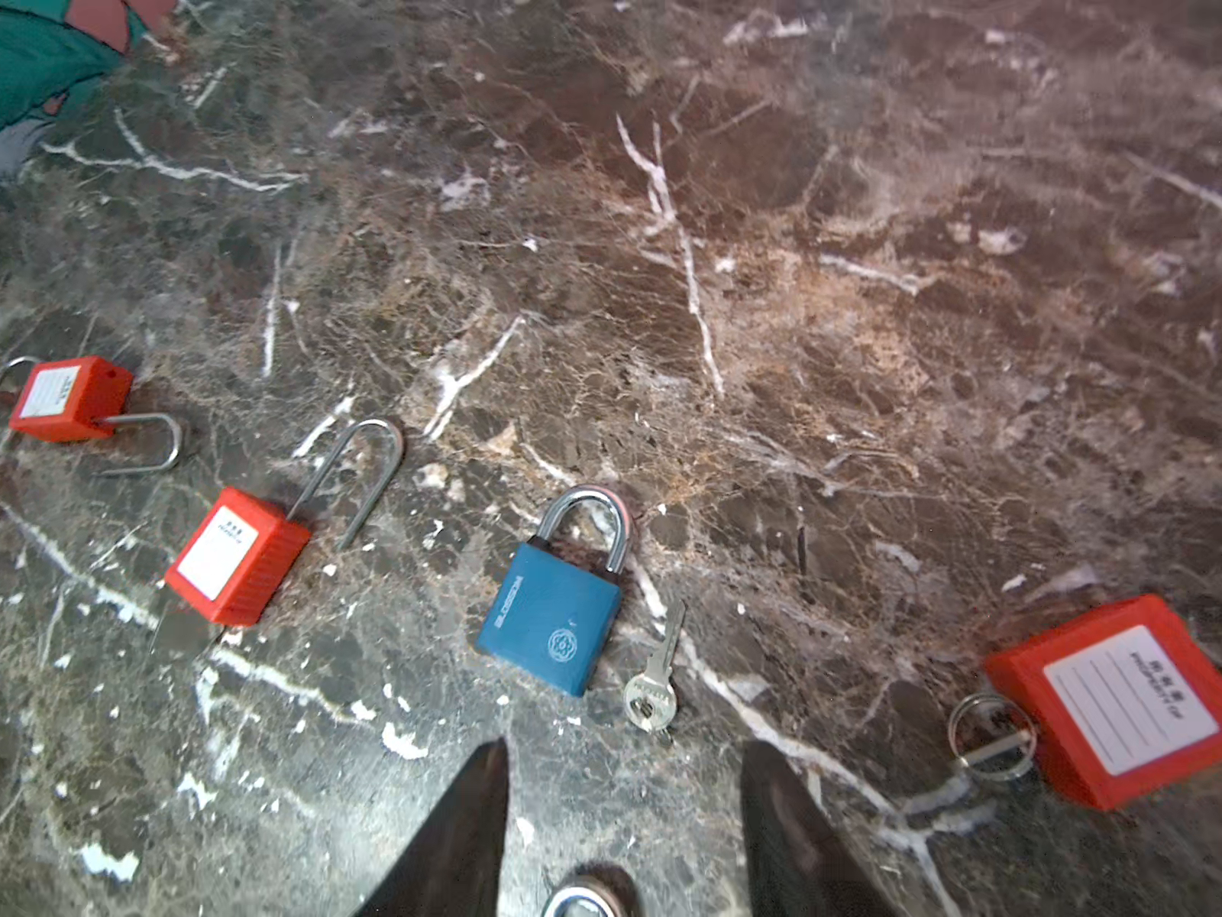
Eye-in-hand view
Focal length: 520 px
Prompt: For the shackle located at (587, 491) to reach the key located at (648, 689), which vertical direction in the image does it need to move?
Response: down

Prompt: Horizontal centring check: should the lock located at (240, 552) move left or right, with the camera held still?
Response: right

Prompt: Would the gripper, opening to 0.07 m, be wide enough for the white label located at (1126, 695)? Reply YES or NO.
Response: YES

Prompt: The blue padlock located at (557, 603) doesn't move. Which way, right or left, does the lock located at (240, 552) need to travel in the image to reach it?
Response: right

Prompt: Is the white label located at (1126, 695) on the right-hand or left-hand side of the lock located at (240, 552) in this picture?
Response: right

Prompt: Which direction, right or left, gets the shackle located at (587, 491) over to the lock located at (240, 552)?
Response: left

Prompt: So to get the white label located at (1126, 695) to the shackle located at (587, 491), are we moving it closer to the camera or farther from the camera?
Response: farther

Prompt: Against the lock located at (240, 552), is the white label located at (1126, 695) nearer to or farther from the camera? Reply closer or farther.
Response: closer

